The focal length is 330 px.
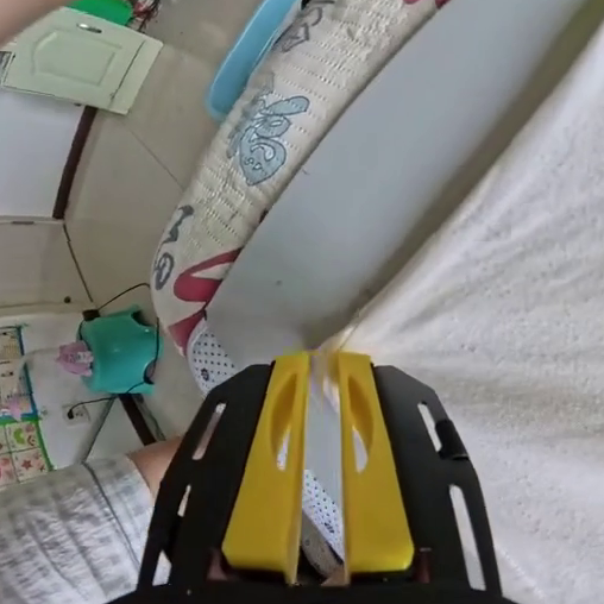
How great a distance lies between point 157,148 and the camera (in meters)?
1.31

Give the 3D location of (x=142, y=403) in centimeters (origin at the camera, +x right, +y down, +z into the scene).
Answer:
(-69.3, 40.9, 129.4)

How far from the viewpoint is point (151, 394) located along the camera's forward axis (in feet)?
4.15

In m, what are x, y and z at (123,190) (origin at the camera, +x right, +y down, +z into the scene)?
(-0.859, -0.564, 1.478)

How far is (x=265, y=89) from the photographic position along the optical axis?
9.48 inches

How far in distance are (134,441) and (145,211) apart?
0.94 metres

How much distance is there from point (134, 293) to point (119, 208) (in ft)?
1.54

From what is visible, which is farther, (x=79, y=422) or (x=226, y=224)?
(x=79, y=422)

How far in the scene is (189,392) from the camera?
1.11 metres

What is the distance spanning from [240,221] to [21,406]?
1.39 meters

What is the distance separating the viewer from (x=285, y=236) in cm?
21.6

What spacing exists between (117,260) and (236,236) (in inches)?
58.16

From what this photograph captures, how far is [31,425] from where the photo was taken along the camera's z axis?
3.263ft

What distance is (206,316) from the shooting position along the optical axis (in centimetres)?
27.0

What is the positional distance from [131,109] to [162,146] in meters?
0.53

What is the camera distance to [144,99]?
4.700 feet

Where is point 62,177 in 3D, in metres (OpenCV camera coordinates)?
(-1.624, -0.916, 1.918)

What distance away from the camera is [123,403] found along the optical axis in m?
1.25

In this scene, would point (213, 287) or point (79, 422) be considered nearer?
point (213, 287)

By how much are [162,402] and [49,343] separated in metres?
0.68
